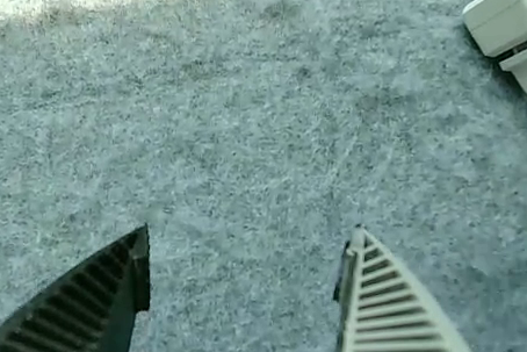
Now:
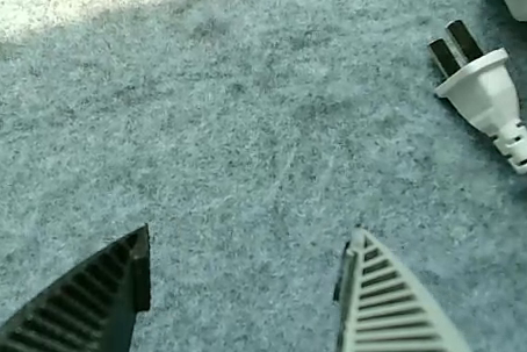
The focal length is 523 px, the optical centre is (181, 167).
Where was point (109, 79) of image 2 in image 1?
[178, 52]
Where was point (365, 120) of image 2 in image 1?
[426, 115]
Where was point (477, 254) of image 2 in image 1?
[523, 257]
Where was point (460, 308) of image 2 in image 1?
[500, 307]
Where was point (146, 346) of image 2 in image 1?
[197, 313]
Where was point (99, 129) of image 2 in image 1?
[165, 101]
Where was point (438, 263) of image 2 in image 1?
[484, 261]
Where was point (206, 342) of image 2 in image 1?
[254, 314]
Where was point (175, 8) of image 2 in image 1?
out of view
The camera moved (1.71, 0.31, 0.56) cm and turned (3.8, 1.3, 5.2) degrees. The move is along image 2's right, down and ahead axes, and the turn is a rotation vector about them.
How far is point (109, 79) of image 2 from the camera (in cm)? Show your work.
In image 1: (178, 52)
Lens distortion: small
Corrected for the turn = (178, 52) rotated by (-3.8, -1.3, -5.2) degrees = (158, 89)
Parallax in x = 158 - 109 = 49 px
Pixels from centre = 158 - 181 = -23 px
Depth = (focal length × move right - pixels from centre × move ahead) / parallax = (523 × 1.71 - (-23) × 0.56) / 49 = (894.33 - (-12.88)) / 49 = 907.21 / 49 = 18.5 cm
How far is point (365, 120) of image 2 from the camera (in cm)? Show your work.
In image 1: (426, 115)
Lens distortion: small
Corrected for the turn = (426, 115) rotated by (-3.8, -1.3, -5.2) degrees = (406, 129)
Parallax in x = 406 - 365 = 41 px
Pixels from centre = 406 - 181 = 225 px
Depth = (focal length × move right - pixels from centre × move ahead) / parallax = (523 × 1.71 - 225 × 0.56) / 41 = (894.33 - 126) / 41 = 768.33 / 41 = 18.7 cm
